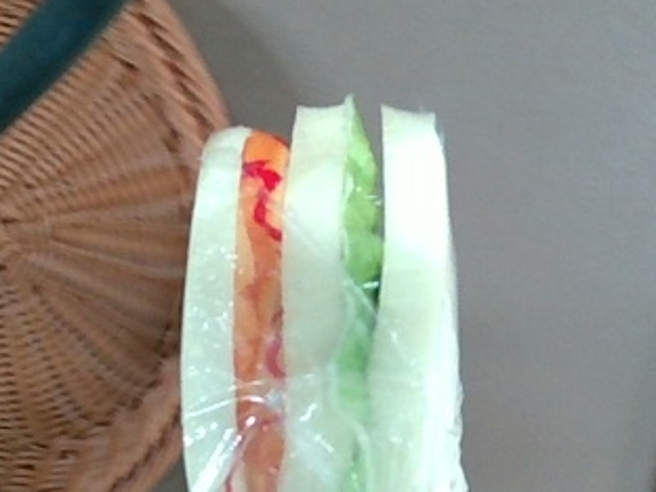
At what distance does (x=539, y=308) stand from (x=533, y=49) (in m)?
0.114

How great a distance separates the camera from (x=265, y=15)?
15.25 inches

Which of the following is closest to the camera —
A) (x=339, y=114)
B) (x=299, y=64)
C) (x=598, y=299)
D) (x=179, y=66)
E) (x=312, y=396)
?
(x=312, y=396)

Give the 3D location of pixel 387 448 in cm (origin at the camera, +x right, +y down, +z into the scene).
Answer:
(1.0, 3.5, 13.7)

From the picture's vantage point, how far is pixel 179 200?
386mm

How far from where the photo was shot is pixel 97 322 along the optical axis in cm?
39.9

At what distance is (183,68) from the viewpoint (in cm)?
33.7

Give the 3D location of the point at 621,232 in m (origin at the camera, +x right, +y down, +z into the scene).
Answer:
(0.131, -0.006, 0.356)

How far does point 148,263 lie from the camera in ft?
1.282

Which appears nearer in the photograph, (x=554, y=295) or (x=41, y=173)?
(x=554, y=295)

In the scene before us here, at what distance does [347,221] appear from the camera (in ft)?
0.505

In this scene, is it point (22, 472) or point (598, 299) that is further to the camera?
point (22, 472)

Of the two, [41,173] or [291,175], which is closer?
[291,175]

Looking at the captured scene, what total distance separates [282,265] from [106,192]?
0.861 ft

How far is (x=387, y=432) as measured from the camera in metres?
0.138

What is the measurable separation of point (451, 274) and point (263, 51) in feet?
0.841

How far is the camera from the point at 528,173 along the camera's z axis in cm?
36.4

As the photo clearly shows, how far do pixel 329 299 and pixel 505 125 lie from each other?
0.797 feet

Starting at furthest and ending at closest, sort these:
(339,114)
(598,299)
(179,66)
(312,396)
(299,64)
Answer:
(299,64), (598,299), (179,66), (339,114), (312,396)

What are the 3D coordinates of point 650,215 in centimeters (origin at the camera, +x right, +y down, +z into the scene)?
(14.2, -1.3, 35.3)

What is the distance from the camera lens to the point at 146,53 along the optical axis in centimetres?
33.9

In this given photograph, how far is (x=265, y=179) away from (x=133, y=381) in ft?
0.860

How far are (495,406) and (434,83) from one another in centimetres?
15.1
